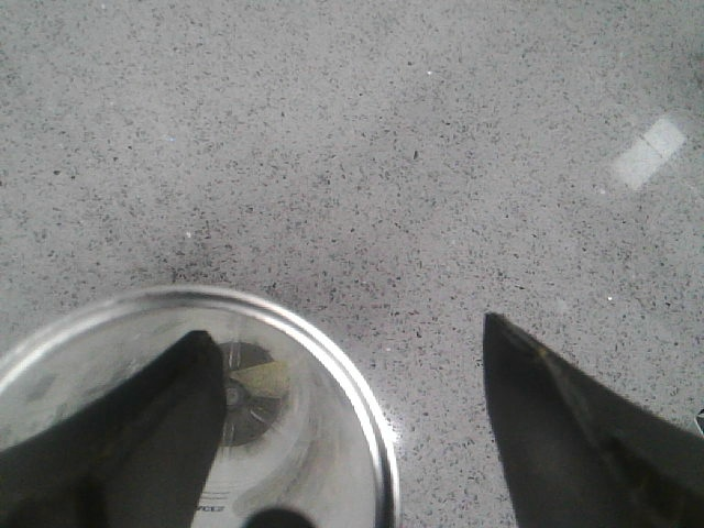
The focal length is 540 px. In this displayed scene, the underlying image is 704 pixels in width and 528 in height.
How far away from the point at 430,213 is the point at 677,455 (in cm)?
28.0

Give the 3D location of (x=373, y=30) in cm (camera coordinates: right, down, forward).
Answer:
(1.4, -14.5, 37.4)

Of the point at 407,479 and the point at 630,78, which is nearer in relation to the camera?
the point at 407,479

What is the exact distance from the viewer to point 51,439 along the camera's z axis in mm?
73

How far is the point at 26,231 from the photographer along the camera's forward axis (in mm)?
292

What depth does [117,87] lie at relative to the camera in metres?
0.325

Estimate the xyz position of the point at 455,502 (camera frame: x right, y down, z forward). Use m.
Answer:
(0.056, 0.144, 0.297)

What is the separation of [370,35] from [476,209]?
5.53 inches

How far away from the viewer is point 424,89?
36.9 centimetres

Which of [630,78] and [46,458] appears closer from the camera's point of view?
[46,458]

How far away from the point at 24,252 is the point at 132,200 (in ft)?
0.197

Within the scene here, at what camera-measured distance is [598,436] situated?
0.243 ft

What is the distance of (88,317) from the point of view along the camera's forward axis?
28.6cm

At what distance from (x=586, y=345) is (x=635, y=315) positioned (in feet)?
0.140

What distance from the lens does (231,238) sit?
0.313 metres

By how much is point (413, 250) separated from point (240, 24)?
0.185m

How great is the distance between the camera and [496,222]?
351 mm

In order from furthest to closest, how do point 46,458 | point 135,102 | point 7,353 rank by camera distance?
point 135,102, point 7,353, point 46,458

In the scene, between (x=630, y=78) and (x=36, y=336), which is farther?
(x=630, y=78)

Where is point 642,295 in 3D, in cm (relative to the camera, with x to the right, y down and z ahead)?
(19.1, 3.7, 35.8)

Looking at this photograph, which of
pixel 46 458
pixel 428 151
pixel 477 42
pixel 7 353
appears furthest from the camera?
pixel 477 42

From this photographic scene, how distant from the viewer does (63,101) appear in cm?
31.6

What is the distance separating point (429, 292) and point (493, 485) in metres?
0.113
